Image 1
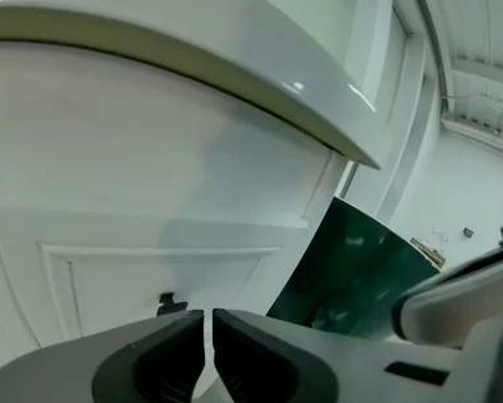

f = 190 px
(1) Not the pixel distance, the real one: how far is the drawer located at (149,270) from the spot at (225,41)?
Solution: The distance is about 16.5 cm.
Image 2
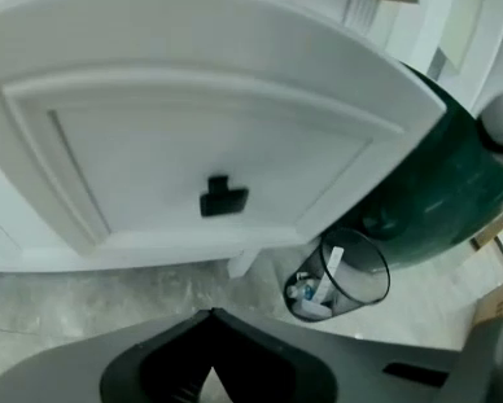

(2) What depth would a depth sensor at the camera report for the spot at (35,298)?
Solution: That's 31.2 cm.
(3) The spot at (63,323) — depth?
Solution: The camera is 31.6 cm from the spot at (63,323).
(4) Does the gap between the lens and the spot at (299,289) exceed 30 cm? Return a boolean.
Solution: true
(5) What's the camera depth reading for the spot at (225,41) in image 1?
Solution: 8.0 cm.
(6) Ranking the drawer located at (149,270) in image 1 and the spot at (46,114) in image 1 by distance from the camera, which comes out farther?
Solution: That would be the drawer located at (149,270) in image 1.
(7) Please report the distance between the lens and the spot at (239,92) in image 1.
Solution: The depth is 12.8 cm.
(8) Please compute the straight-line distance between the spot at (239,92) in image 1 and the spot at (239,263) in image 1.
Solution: I get 16.2 cm.
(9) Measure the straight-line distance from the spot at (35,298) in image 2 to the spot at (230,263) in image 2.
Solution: About 63.1 cm, straight-line.
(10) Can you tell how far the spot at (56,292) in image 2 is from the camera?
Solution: Around 35.8 cm.
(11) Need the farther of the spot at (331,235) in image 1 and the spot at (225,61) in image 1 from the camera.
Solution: The spot at (331,235) in image 1 lies farther out.
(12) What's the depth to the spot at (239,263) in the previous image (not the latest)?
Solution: That's 20.4 cm.
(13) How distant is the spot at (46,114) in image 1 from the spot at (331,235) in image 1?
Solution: Approximately 50.5 cm.
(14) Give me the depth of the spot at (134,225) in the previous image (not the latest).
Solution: I'd say 11.7 cm.
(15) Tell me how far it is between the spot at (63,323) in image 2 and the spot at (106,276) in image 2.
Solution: Looks like 19.4 cm.
